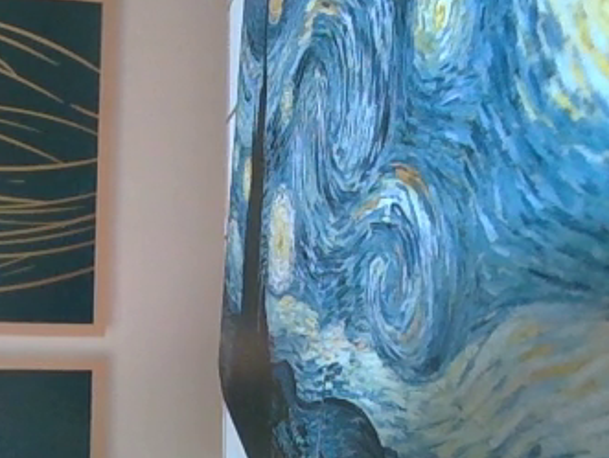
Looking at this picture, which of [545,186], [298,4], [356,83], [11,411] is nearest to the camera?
[545,186]

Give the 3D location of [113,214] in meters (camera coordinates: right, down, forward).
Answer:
(-0.178, -0.013, 0.667)

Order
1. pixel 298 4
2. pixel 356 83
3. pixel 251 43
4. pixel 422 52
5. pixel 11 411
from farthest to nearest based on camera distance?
1. pixel 11 411
2. pixel 251 43
3. pixel 298 4
4. pixel 356 83
5. pixel 422 52

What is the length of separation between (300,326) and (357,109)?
4.4 cm

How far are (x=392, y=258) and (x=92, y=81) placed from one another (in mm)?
637

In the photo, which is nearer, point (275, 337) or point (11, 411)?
point (275, 337)

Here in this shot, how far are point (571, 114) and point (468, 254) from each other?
2.0cm

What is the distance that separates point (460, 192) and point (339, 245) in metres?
0.04

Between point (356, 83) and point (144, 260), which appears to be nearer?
point (356, 83)

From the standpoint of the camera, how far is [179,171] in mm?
688

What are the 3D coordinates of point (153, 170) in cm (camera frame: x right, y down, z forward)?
(-14.2, -5.5, 68.2)

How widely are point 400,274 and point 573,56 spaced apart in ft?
0.13

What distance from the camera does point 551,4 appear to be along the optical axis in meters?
0.07

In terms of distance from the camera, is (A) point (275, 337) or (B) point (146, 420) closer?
(A) point (275, 337)

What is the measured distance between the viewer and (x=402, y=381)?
94mm

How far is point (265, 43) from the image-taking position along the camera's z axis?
0.17m

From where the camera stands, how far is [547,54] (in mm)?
68

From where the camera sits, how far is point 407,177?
95mm

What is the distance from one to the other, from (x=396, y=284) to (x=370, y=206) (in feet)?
0.05

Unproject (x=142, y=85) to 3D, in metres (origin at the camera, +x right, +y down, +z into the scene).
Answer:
(-0.154, -0.134, 0.692)

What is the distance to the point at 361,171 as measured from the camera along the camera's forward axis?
110mm

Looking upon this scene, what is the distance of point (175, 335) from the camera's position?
0.67 meters

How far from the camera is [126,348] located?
2.141 ft
